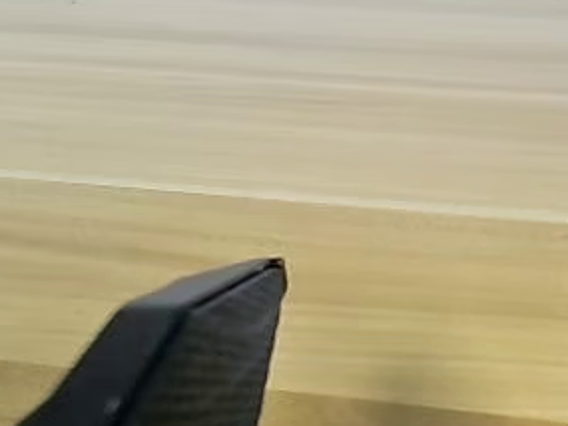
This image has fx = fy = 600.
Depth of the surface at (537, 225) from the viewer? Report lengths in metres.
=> 0.195 metres
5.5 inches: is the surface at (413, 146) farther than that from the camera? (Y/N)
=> Y
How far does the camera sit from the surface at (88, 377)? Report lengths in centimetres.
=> 6.8 centimetres
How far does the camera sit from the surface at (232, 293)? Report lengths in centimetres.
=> 8.4 centimetres
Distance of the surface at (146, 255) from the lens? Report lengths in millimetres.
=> 208 millimetres
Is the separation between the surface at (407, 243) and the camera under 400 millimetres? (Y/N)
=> Y
